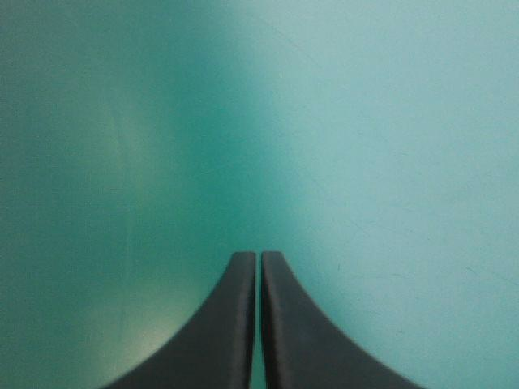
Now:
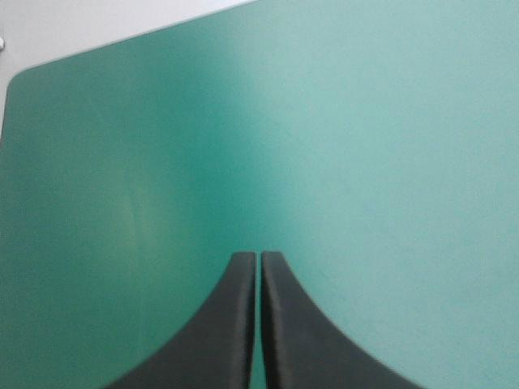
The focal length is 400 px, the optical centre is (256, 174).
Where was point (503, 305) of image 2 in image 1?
[492, 207]
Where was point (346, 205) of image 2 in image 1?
[338, 110]
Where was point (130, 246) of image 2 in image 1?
[111, 156]
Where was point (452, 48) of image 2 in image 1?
out of view
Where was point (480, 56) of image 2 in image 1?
out of view
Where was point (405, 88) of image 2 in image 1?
out of view
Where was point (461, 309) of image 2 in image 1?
[450, 211]
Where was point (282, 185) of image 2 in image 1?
[271, 89]
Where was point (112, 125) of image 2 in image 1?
[82, 25]
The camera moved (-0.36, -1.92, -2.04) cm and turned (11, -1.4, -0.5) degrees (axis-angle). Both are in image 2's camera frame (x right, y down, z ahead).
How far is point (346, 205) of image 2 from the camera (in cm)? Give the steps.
Same point in image 1: (338, 110)
Lens distortion: small
Corrected for the turn = (338, 110) rotated by (-11, 1.4, 0.5) degrees = (347, 188)
Disparity in y = 188 - 205 = -17 px
Pixels from centre = 188 - 174 = 14 px
Depth = (focal length * move down - pixels from centre * move ahead) / disparity = (400 * (-1.92) - 14 * (-2.04)) / (-17) = (-768 - (-28.56)) / (-17) = -739.44 / (-17) = 43.5 cm
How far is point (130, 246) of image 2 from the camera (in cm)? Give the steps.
Same point in image 1: (111, 156)
Lens distortion: small
Corrected for the turn = (111, 156) rotated by (-11, 1.4, 0.5) degrees = (120, 232)
Disparity in y = 232 - 246 = -14 px
Pixels from centre = 232 - 174 = 58 px
Depth = (focal length * move down - pixels from centre * move ahead) / disparity = (400 * (-1.92) - 58 * (-2.04)) / (-14) = (-768 - (-118.32)) / (-14) = -649.68 / (-14) = 46.4 cm
